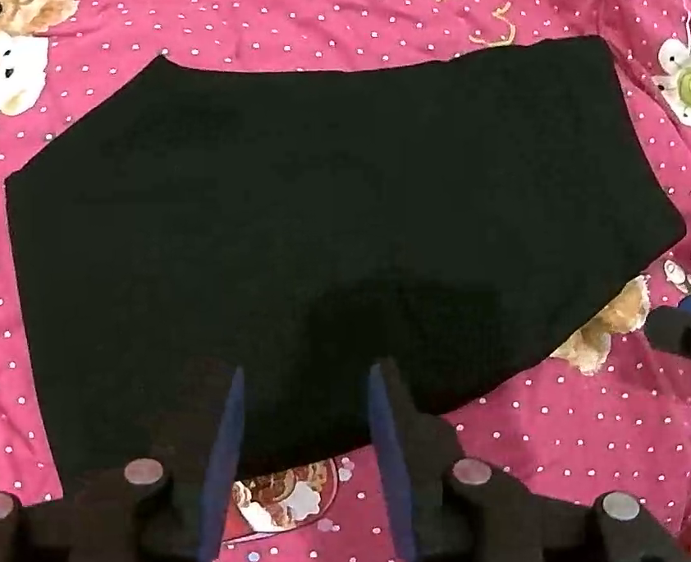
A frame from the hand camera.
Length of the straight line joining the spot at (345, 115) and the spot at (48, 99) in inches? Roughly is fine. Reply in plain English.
Best guess: 7 inches.
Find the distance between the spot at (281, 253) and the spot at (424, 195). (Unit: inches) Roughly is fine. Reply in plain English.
Roughly 3 inches in a straight line.
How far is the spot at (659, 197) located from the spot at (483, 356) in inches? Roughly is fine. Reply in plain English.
roughly 7 inches
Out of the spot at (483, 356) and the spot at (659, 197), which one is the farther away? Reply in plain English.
Looks like the spot at (659, 197).
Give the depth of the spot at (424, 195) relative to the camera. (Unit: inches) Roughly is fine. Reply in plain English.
Maybe 11 inches.
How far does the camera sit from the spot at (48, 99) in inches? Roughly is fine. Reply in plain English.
Its depth is about 10 inches.
